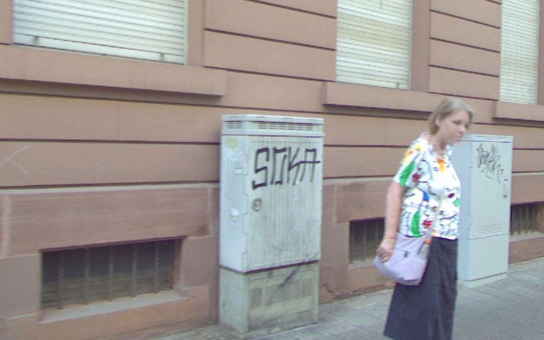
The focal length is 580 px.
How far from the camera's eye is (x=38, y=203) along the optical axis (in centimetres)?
345

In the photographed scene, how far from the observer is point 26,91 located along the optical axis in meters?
3.42

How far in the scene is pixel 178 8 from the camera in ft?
14.1

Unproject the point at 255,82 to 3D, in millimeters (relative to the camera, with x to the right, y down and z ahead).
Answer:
(-130, -662, 4497)

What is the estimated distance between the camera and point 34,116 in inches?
135

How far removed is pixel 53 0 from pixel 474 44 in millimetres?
4508

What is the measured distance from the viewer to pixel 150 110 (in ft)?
12.8

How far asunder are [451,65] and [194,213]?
11.4ft

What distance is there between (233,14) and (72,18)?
1.19 metres

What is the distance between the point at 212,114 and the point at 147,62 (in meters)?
0.65

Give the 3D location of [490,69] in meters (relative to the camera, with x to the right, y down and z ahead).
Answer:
(2.46, -1.10, 6.57)

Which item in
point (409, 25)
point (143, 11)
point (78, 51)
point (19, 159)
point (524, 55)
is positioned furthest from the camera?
point (524, 55)

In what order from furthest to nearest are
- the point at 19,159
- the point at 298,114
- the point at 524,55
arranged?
the point at 524,55 → the point at 298,114 → the point at 19,159

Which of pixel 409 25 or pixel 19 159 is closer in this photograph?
pixel 19 159

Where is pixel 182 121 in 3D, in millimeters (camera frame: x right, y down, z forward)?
(-646, -333, 4078)

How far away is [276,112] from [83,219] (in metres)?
1.76

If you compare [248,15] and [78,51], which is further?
[248,15]

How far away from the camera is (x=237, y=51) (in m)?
4.34

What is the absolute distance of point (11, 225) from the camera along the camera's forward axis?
3334 mm

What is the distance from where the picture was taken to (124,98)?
3807 mm

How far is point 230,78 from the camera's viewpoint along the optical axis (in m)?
4.32

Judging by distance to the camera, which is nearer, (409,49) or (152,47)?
(152,47)

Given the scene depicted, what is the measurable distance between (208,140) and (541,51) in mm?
5498
